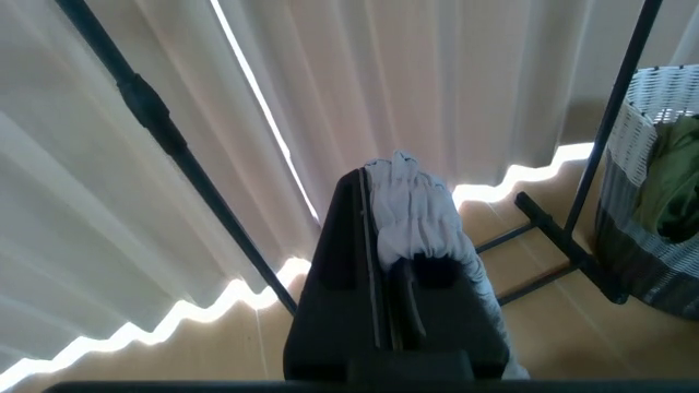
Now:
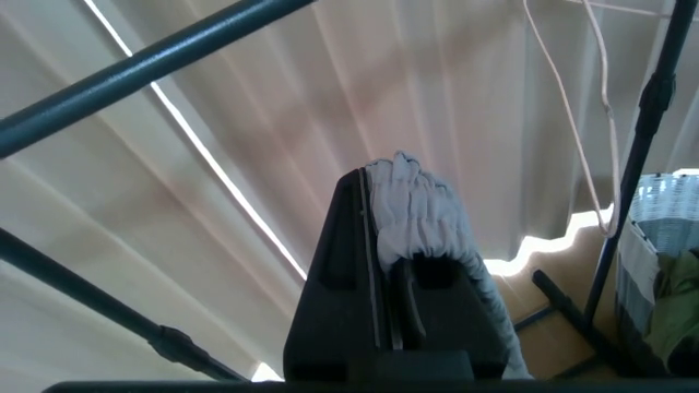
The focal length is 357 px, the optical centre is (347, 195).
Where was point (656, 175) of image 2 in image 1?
[654, 68]
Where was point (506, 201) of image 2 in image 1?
[499, 106]
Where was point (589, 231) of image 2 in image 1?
[573, 164]
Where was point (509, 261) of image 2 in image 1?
[495, 186]
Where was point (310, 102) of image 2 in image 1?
out of view
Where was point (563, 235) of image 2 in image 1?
[548, 164]
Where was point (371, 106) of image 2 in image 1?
out of view
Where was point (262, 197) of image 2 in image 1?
[254, 34]
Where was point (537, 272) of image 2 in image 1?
[521, 194]
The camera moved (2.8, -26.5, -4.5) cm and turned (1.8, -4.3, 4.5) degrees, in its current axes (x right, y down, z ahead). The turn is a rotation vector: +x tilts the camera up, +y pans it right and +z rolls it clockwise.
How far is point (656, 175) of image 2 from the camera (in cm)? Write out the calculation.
Same point in image 1: (654, 68)
Lens distortion: small
Without the rotation = (654, 68) rotated by (-1.8, 4.3, -4.5) degrees = (688, 46)
Parallax in y = 46 - 175 = -129 px
Pixels from centre = 46 - 195 = -149 px
Depth = (focal length * move down - pixels from centre * move ahead) / parallax = (357 * (-26.5) - (-149) * (-4.5)) / (-129) = (-9460.5 - 670.5) / (-129) = -10131 / (-129) = 78.5 cm
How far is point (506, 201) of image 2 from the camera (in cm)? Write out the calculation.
Same point in image 1: (499, 106)
Lens distortion: small
Without the rotation = (499, 106) rotated by (-1.8, 4.3, -4.5) degrees = (523, 102)
Parallax in y = 102 - 201 = -99 px
Pixels from centre = 102 - 195 = -93 px
Depth = (focal length * move down - pixels from centre * move ahead) / parallax = (357 * (-26.5) - (-93) * (-4.5)) / (-99) = (-9460.5 - 418.5) / (-99) = -9879 / (-99) = 99.8 cm
